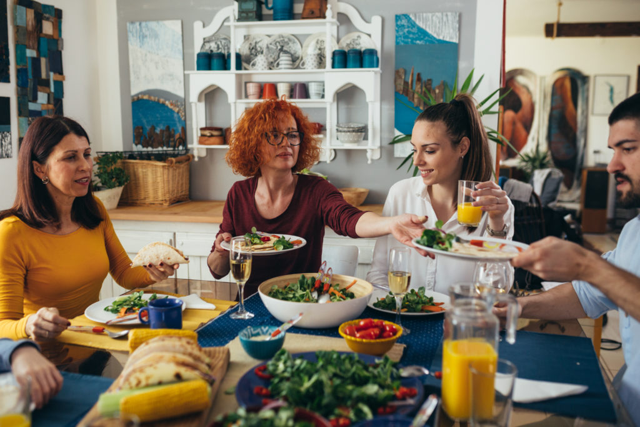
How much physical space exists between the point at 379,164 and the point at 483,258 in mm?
2488

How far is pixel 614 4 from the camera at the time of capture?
6.27m

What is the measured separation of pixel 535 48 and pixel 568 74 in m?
0.64

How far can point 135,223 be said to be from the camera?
3449 mm

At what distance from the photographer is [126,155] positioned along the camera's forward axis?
3812mm

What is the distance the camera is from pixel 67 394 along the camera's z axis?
1.12m

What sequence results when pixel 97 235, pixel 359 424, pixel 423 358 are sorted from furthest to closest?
pixel 97 235, pixel 423 358, pixel 359 424

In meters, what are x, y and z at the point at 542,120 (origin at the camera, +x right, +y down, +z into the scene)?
(3.46, -1.45, 8.20)

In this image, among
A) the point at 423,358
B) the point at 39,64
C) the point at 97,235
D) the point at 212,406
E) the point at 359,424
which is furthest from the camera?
the point at 39,64

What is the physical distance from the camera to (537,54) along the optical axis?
8.15 m

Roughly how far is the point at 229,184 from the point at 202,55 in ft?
3.03

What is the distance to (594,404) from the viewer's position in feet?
3.64

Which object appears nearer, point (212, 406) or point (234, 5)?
point (212, 406)

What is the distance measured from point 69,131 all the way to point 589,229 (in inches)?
298

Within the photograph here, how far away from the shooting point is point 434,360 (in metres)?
1.29

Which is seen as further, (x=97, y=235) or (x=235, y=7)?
(x=235, y=7)

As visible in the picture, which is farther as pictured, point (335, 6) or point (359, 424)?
point (335, 6)

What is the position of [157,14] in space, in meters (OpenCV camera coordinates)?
(-1.18, -1.45, 3.82)

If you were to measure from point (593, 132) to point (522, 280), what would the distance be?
5.52m

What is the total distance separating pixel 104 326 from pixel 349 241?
74.8 inches

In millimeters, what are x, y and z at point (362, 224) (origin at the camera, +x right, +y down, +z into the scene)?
(160, 40, 1967)

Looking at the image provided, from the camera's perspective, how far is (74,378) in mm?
1193

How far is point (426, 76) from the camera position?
349 centimetres
